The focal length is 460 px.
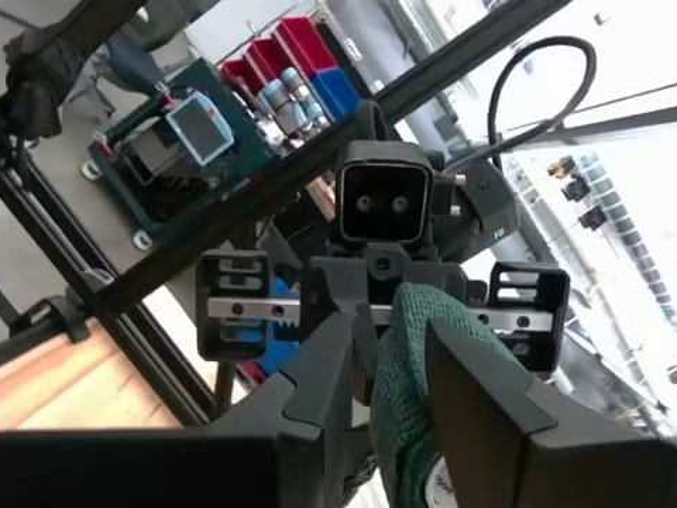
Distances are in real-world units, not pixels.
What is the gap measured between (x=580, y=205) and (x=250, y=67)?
3056 mm

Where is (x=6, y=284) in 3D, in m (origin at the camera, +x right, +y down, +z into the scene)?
(-1.119, 0.102, 1.537)

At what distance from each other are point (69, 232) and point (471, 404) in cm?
64.4

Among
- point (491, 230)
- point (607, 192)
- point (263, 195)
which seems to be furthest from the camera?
point (607, 192)

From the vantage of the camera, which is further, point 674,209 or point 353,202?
point 674,209

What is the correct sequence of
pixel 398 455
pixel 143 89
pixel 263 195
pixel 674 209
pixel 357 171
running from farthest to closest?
pixel 674 209 > pixel 143 89 > pixel 263 195 > pixel 357 171 > pixel 398 455

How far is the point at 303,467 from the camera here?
0.046 m

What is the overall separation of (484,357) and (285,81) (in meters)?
2.376

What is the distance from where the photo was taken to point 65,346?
494 millimetres

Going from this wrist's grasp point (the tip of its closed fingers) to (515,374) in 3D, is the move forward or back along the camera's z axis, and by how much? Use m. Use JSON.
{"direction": "back", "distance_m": 0.035}

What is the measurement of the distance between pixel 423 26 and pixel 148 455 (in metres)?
4.878

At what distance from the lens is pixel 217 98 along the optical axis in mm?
2231

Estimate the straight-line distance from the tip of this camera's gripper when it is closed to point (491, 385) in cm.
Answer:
4.0

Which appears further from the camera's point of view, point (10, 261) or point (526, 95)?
point (526, 95)

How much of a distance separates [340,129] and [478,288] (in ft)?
1.070

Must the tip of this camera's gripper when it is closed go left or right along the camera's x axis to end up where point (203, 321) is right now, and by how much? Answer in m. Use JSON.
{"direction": "left", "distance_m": 0.079}

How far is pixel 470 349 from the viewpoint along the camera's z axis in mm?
85

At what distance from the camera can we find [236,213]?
0.527 metres

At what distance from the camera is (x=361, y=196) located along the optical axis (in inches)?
8.97

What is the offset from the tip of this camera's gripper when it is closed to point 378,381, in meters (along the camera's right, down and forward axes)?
(-0.002, 0.015, 0.012)

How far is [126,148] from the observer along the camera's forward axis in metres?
2.396

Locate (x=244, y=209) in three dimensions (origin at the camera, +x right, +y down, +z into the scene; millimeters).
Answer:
(-107, -51, 525)

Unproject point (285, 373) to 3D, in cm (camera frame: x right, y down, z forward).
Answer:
(-0.9, 1.9, 7.4)

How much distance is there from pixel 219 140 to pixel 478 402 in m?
2.318

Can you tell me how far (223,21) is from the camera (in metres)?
3.905

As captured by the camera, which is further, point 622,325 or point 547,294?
point 622,325

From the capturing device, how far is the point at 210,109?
86.41 inches
